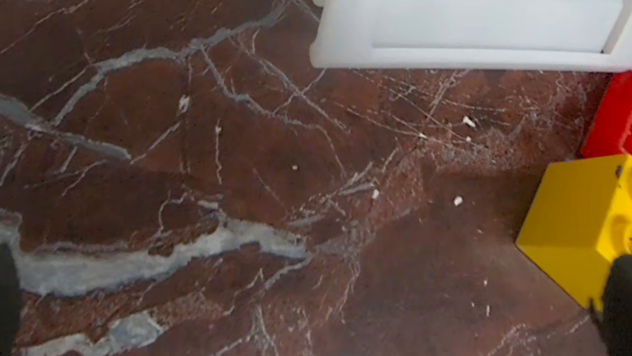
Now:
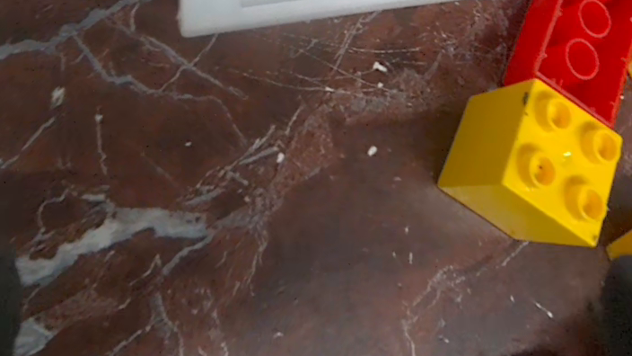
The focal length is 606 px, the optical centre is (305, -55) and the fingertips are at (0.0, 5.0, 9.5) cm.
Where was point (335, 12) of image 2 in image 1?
[436, 64]
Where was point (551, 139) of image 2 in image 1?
out of view
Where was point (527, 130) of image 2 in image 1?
[620, 202]
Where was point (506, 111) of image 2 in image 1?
[596, 181]
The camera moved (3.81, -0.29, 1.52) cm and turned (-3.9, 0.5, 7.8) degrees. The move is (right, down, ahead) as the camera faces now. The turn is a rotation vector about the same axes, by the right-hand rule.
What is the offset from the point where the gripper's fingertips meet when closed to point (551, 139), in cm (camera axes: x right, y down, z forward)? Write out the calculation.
Match in image 1: out of view, so can't triangulate
Depth: about 17.2 cm
Right of the camera: about 7.0 cm
Down from the camera: about 5.2 cm
Offset = (right, down, depth) - fingertips = (7.0, 5.2, 17.2) - (0.0, 5.0, 9.5) = (7.0, 0.2, 7.7) cm
Between the fingers? no
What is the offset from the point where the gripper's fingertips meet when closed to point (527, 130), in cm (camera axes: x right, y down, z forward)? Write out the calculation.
Match in image 1: (620, 202)
Lens distortion: small
With the camera's turn undone = (620, 202) rotated by (3.9, -0.5, -7.8) degrees = (634, 111)
Shift in x = 634 - 527 = 107 px
Pixels from centre = 634 - 305 = 329 px
Depth = (focal length * move right - pixels from centre * move ahead) / shift = (606 * 3.81 - 329 * 1.52) / 107 = (2308.86 - 500.08) / 107 = 1808.78 / 107 = 16.9 cm
Right of the camera: about 6.2 cm
Down from the camera: about 4.8 cm
Offset = (right, down, depth) - fingertips = (6.2, 4.8, 16.9) - (0.0, 5.0, 9.5) = (6.2, -0.2, 7.4) cm
Between the fingers? no
